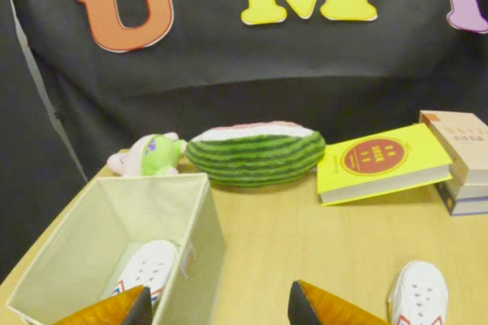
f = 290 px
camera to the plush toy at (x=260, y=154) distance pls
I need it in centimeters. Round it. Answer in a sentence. The camera is separated from the plush toy at (x=260, y=154) by 54 cm.
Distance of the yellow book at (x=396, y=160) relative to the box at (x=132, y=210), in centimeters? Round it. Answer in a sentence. The Euclidean distance from the box at (x=132, y=210) to the yellow book at (x=396, y=160) measures 50 cm.
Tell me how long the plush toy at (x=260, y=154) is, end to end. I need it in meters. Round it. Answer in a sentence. In the real world, the longest dimension of the plush toy at (x=260, y=154) is about 0.29 m.
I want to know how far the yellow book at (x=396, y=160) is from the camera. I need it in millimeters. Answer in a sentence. The distance between the lens and the yellow book at (x=396, y=160) is 479 mm.
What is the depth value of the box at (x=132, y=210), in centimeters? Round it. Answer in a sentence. From the lens, the box at (x=132, y=210) is about 47 cm away.
